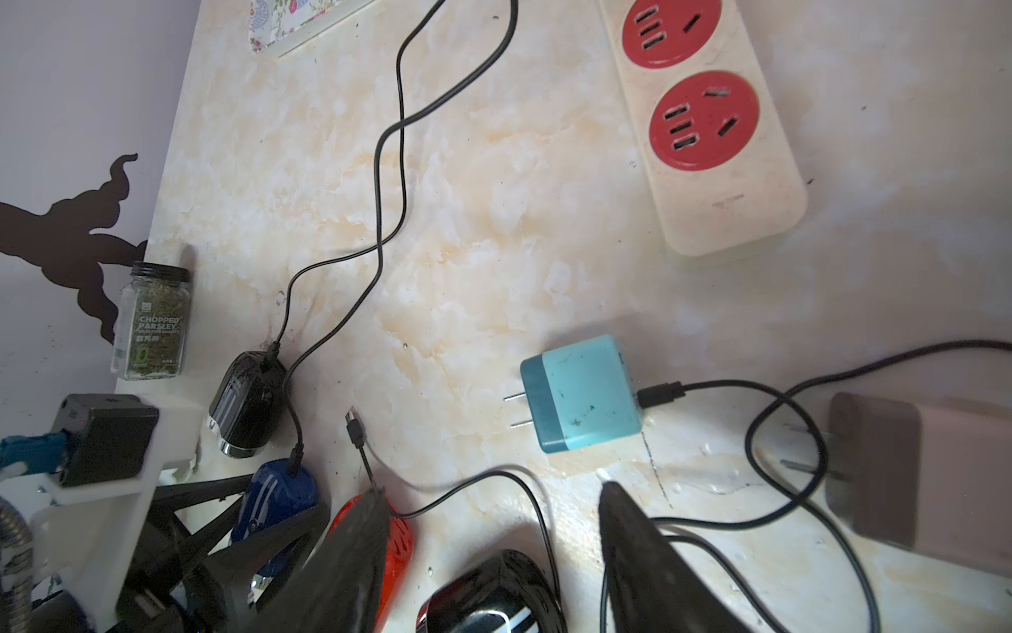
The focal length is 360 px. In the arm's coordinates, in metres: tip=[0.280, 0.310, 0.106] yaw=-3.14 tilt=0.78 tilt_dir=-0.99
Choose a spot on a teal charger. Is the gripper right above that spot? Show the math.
Teal charger: at (577, 385)
Going straight down, the gripper lands at: (571, 454)
Offset right in the picture: about 0.004 m
Offset up in the picture: about 0.028 m
Picture right, in the arm's axes = (cos(yaw), sin(yaw)) = (cos(-3.14), sin(-3.14)) = (-1.000, -0.002)
Picture up, in the arm's axes = (-sin(yaw), cos(yaw)) = (0.002, -1.000)
Move = offset right * picture right + offset up * picture up = 0.004 * (-1.000, -0.002) + 0.028 * (0.002, -1.000) = (-0.004, -0.028) m
New position = tip + move = (0.280, 0.310) + (-0.004, -0.028) = (0.276, 0.282) m
Length of the move = sqrt((-0.004)^2 + (-0.028)^2) = 0.028 m
Lined up (within 0.02 m)? 0.028 >= 0.02, so no
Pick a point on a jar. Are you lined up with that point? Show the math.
Jar: at (153, 317)
Going straight down, the gripper lands at: (571, 454)
Offset right in the picture: about -0.408 m
Offset up in the picture: about 0.077 m
Picture right, in the arm's axes = (cos(yaw), sin(yaw)) = (cos(-3.14), sin(-3.14)) = (-1.000, -0.002)
Picture up, in the arm's axes = (-sin(yaw), cos(yaw)) = (0.002, -1.000)
Move = offset right * picture right + offset up * picture up = -0.408 * (-1.000, -0.002) + 0.077 * (0.002, -1.000) = (0.408, -0.076) m
New position = tip + move = (0.280, 0.310) + (0.408, -0.076) = (0.688, 0.234) m
Length of the move = sqrt(0.408^2 + (-0.076)^2) = 0.415 m
Lined up (within 0.02 m)? 0.415 >= 0.02, so no
